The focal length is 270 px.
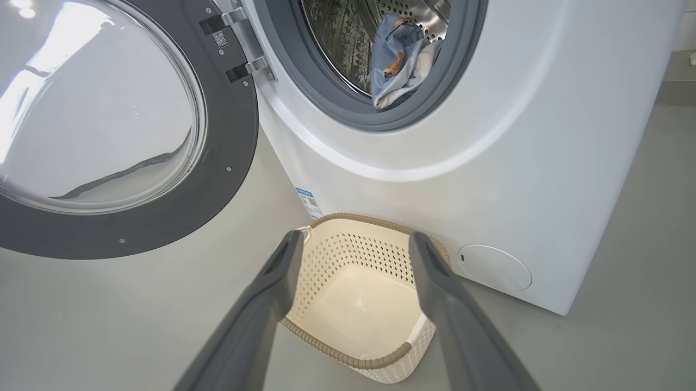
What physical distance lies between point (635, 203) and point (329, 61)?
0.604m

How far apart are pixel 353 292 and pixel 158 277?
1.877 feet

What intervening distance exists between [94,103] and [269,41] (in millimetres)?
254

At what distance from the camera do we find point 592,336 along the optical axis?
0.335 metres

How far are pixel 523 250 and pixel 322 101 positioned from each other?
1.140 feet

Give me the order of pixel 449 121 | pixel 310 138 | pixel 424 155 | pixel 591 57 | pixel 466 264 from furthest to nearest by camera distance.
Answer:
1. pixel 310 138
2. pixel 466 264
3. pixel 424 155
4. pixel 449 121
5. pixel 591 57

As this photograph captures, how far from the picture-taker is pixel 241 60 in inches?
16.54

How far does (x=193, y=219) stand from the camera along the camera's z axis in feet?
1.626

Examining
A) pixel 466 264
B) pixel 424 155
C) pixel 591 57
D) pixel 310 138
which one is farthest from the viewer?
pixel 310 138

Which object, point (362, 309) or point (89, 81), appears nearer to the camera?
point (89, 81)

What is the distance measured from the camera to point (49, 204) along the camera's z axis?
1.196ft

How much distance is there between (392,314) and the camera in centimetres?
46.4

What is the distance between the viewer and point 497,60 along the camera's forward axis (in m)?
0.232

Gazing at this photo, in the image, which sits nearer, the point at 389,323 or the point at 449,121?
the point at 449,121

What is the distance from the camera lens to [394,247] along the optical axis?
1.488 ft

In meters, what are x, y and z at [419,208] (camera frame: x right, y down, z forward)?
(0.109, 0.022, 0.397)

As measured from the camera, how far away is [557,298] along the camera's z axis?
0.331 metres

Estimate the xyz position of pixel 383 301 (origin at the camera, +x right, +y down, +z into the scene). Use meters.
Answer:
(0.068, 0.198, 0.488)

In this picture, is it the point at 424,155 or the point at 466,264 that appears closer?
the point at 424,155

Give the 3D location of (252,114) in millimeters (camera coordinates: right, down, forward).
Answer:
(-163, -138, 460)

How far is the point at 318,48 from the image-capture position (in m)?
0.439

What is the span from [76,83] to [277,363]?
50.3 centimetres

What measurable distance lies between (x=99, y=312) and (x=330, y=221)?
68.7cm
